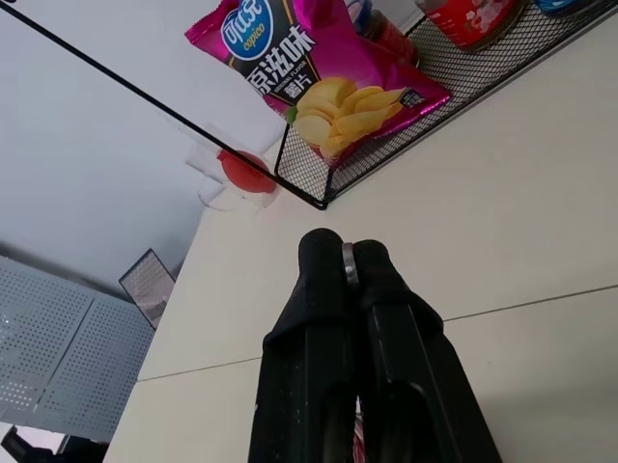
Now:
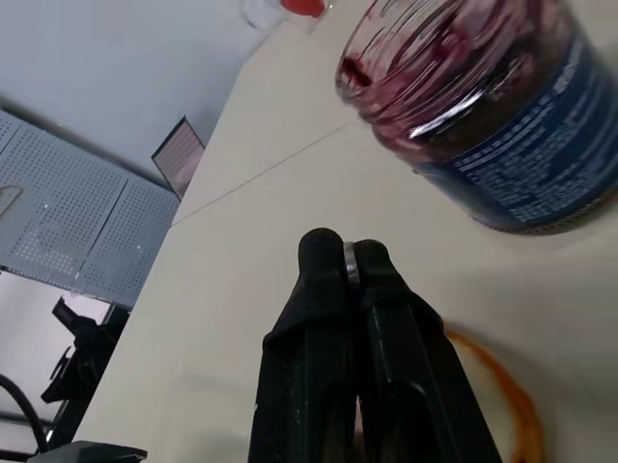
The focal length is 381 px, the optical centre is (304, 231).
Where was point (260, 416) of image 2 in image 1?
on the gripper
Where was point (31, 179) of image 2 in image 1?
out of view
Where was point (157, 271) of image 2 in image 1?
[122, 439]
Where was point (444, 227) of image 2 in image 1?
out of view
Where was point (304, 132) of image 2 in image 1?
[261, 333]
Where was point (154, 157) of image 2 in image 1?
[121, 281]
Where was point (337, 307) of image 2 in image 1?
on the gripper
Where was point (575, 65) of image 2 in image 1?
out of view
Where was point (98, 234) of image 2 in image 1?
[60, 361]
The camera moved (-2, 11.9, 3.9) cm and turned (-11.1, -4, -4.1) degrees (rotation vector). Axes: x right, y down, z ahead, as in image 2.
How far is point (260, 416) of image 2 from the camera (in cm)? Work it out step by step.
Match in image 1: it moves with the camera, so can't triangulate
Depth ≈ 5.8 cm
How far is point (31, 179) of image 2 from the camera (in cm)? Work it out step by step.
Match in image 1: out of view, so can't triangulate
Depth ≈ 128.6 cm
